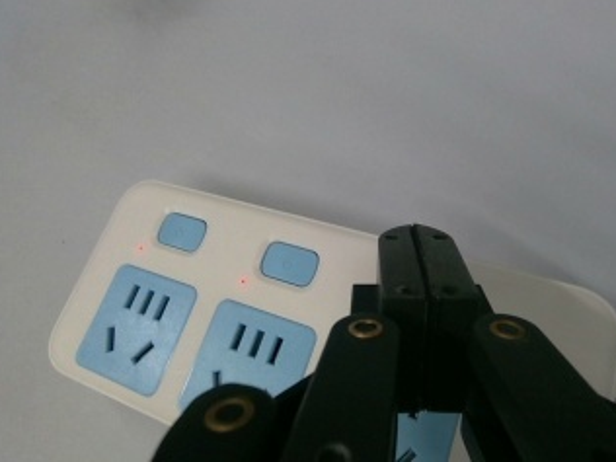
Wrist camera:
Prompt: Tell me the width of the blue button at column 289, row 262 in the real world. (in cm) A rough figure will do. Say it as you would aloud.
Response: one centimetre

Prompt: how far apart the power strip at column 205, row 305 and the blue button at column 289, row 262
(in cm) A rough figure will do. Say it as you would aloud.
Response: three centimetres

